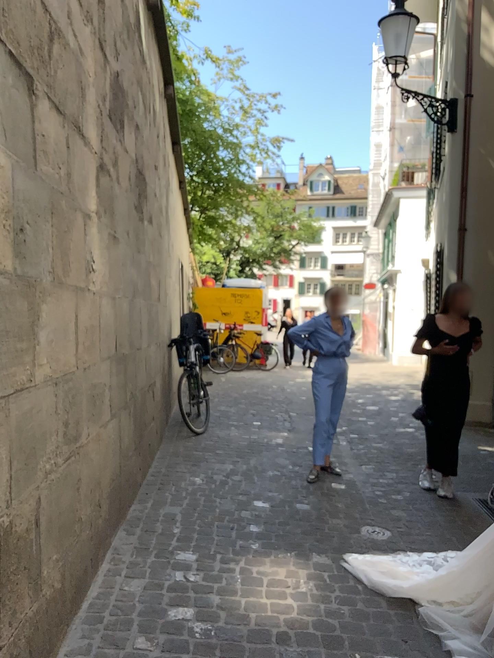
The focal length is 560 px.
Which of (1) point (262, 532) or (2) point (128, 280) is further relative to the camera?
(2) point (128, 280)

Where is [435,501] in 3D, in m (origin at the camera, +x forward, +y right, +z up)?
(4.09, 1.37, -1.28)

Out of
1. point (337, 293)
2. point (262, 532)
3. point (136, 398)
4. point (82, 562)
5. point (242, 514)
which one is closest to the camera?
point (82, 562)

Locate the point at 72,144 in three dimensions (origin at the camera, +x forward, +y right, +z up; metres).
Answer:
(2.31, -0.73, 0.76)

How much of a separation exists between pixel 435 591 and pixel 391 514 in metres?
1.35

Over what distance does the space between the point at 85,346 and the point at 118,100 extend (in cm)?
174

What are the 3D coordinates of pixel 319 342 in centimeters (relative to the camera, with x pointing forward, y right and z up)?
(455, 58, -12)

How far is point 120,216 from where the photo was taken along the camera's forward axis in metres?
3.46

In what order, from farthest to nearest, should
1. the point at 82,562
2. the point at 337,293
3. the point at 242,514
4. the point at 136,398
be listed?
the point at 337,293
the point at 136,398
the point at 242,514
the point at 82,562

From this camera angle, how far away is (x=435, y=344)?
420cm

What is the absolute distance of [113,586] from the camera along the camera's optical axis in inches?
101

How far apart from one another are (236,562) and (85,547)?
81cm

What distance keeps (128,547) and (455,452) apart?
8.40 feet

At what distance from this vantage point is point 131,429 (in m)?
3.72

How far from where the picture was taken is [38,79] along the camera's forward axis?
190 cm

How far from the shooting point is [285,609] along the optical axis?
245 cm

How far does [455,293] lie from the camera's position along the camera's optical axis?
4156 millimetres

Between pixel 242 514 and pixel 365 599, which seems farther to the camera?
pixel 242 514

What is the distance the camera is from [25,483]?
1.74 metres

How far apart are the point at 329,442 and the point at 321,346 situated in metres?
0.81

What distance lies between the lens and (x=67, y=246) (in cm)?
220

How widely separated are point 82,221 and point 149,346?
2.20 m

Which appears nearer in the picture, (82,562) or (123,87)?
(82,562)
